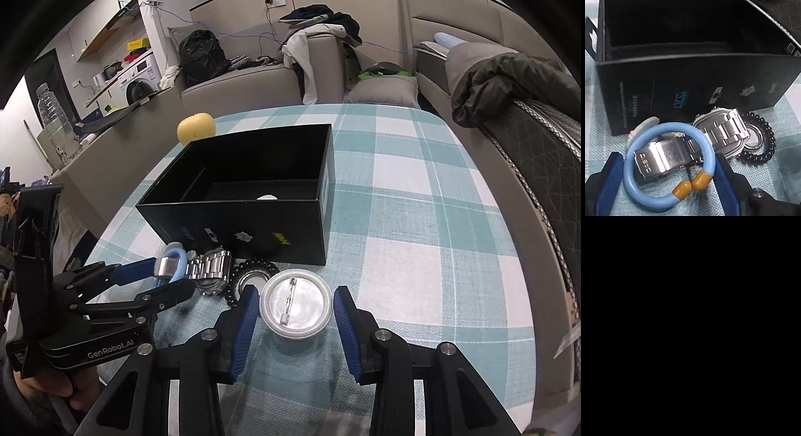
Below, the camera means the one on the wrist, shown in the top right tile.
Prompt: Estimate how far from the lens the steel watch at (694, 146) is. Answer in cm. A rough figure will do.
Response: around 12 cm

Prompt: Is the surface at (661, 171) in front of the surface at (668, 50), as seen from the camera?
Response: yes

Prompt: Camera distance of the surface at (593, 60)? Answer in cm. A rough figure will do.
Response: around 18 cm

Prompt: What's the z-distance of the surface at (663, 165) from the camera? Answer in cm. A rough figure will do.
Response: around 11 cm

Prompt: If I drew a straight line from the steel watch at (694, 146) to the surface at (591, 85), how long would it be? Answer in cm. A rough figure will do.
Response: around 11 cm

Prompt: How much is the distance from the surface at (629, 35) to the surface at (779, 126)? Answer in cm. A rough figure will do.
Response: around 19 cm

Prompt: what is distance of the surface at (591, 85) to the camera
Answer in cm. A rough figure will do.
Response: around 16 cm

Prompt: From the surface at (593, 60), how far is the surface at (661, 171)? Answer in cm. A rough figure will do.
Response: around 15 cm

